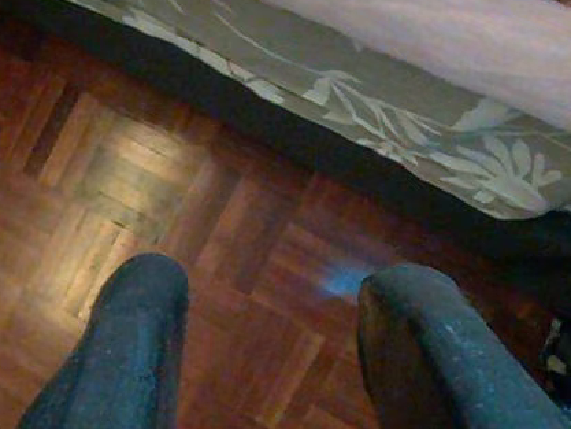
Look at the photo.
Input: i need the depth for the spot at x=570, y=81
Tell me briefly.
Output: Roughly 26.4 centimetres from the viewpoint.
Input: What's the distance to the spot at x=80, y=211 from the camera position? Tell me briefly.
Output: Depth: 70.3 centimetres.
Input: From this vantage point, how far off is the spot at x=416, y=340? Tell me briefly.
Output: Maybe 7.5 centimetres.
Input: how far is the spot at x=191, y=106 from the spot at x=206, y=215 in real life
Tell me briefly.
Output: approx 14.0 centimetres
Input: Estimate the distance from the camera to the spot at x=206, y=215. Tell me briefly.
Output: I'd say 69.9 centimetres.
Input: The spot at x=128, y=23 is how far from the camera? Tell me briefly.
Output: I'd estimate 44.9 centimetres.
